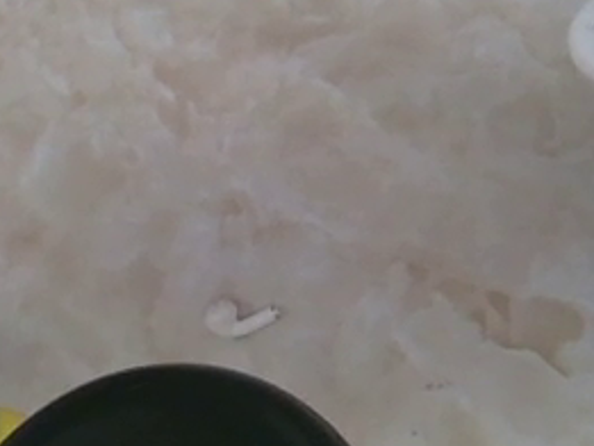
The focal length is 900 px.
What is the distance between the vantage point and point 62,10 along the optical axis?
0.52 m

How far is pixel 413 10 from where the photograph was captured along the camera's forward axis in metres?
0.44

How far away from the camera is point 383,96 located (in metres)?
0.42

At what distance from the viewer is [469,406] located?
0.36 m

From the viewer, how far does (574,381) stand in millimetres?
349

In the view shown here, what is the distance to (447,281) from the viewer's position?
1.249 feet

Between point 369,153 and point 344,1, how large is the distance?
9.0 cm

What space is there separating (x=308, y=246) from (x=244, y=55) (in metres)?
0.12

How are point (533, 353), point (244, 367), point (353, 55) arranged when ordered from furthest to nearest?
point (353, 55) > point (244, 367) > point (533, 353)

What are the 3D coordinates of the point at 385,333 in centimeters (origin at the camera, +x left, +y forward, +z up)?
(-3.7, 38.0, -4.6)

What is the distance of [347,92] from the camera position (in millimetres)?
433

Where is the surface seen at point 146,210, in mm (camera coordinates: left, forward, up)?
(75, 443, 6)

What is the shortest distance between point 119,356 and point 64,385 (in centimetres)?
3.0

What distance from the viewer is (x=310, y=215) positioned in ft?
1.35

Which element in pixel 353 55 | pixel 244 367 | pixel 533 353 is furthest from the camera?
pixel 353 55

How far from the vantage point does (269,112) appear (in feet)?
1.45

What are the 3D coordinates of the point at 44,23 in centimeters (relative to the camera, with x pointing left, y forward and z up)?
(14.9, 51.8, 11.7)

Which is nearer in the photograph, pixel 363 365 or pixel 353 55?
pixel 363 365

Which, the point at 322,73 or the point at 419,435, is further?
the point at 322,73

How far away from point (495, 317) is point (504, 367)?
0.82 inches

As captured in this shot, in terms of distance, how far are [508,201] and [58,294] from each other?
0.721 ft

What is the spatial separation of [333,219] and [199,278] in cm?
6.9
